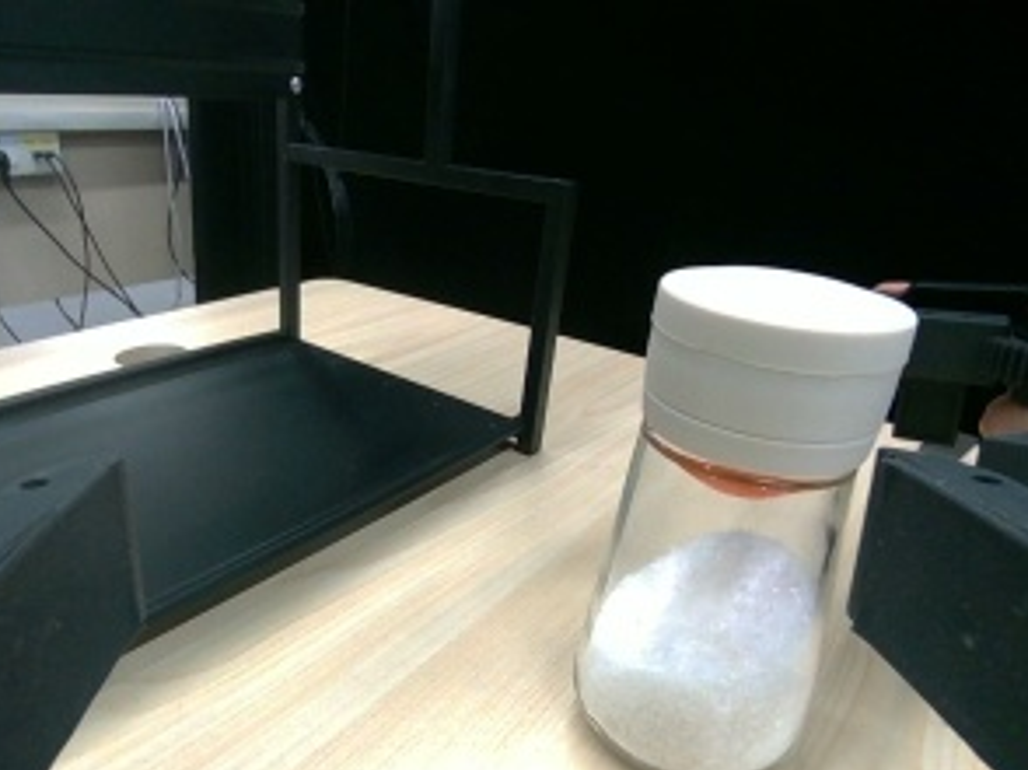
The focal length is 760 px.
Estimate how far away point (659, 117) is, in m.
1.078
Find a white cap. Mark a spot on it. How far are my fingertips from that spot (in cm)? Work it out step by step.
Where the fingertips would meet: pixel (498, 472), depth ≈ 11.4 cm
White cap: pixel (781, 344), depth ≈ 16.0 cm
Ahead = object depth − fingertip depth = 16.0 − 11.4 = 4.6 cm
Right of the fingertips ≈ 6.4 cm
Down from the fingertips ≈ -2.4 cm
Total distance = √(ahead² + right² + down²) = √(4.6² + 6.4² + (-2.4)²) = 8.2 cm
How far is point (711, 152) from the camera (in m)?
1.046
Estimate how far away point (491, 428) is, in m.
0.402
